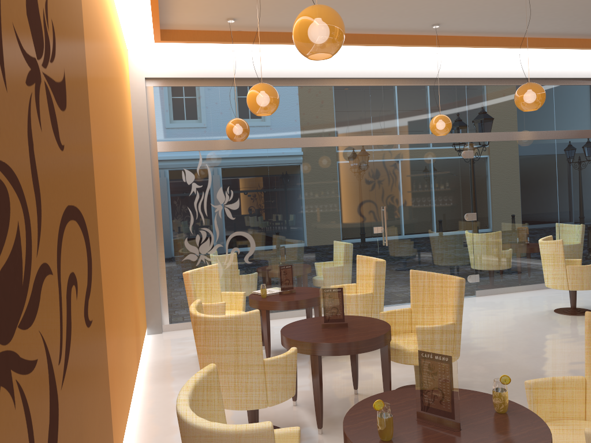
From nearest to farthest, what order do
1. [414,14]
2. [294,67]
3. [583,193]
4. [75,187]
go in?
[75,187]
[414,14]
[294,67]
[583,193]

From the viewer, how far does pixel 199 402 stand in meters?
2.04

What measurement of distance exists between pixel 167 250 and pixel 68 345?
17.0 feet

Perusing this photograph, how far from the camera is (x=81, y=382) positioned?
87.9 inches

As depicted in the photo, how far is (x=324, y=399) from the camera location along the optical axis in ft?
14.3

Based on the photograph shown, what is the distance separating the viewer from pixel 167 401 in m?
4.52

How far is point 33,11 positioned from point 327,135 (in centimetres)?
602

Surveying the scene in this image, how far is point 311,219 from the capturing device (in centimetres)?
761

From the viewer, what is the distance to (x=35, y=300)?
1.59 m

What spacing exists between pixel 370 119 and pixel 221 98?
2.25m

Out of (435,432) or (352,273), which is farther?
(352,273)

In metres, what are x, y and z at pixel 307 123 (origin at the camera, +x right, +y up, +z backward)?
(0.17, 1.44, -7.56)

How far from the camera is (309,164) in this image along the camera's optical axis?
7579 mm

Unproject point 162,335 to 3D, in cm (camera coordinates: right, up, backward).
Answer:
(-181, -155, -694)

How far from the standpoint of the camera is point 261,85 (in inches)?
178

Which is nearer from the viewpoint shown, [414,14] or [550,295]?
[414,14]

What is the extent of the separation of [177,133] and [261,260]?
2.15 m

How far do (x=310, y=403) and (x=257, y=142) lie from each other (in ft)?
13.6

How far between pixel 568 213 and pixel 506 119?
6.47ft

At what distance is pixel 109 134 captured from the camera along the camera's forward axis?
402 cm

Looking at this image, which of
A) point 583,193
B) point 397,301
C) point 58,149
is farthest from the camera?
point 583,193

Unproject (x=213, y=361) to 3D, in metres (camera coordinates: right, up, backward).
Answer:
(-0.54, -0.93, -3.37)
